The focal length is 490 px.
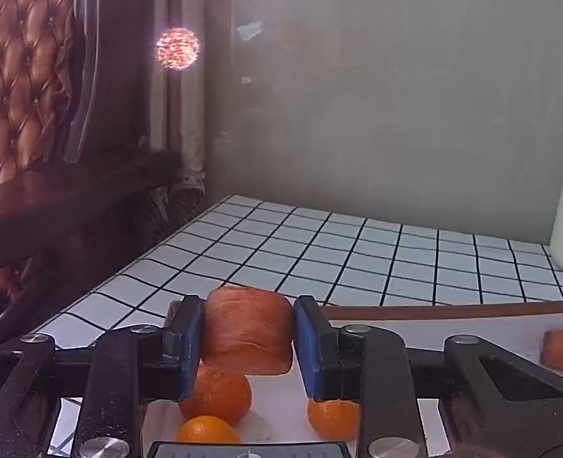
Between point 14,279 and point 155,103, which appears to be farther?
point 155,103

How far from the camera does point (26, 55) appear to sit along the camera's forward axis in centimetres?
53.1

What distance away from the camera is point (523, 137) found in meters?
0.574

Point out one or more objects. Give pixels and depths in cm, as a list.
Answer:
- orange carrot chunk (248, 330): 12.9 cm

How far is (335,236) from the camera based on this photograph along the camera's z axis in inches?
22.63

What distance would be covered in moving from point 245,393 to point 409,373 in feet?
0.674

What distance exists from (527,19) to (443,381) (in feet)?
1.930

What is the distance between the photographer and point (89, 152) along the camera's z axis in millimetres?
550

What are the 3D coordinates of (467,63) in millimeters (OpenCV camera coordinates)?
(239, -205, 569)

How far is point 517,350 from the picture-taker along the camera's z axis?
349mm

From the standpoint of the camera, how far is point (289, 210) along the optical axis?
2.133ft

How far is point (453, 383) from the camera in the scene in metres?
0.091

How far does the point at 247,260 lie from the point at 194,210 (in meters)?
0.237

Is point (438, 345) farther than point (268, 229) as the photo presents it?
No

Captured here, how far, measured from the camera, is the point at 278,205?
26.06 inches

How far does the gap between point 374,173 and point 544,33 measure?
0.298 meters

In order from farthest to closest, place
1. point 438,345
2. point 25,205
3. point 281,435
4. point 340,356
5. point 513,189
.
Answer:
point 513,189
point 25,205
point 438,345
point 281,435
point 340,356

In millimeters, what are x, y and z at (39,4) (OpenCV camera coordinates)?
(-306, -281, 523)
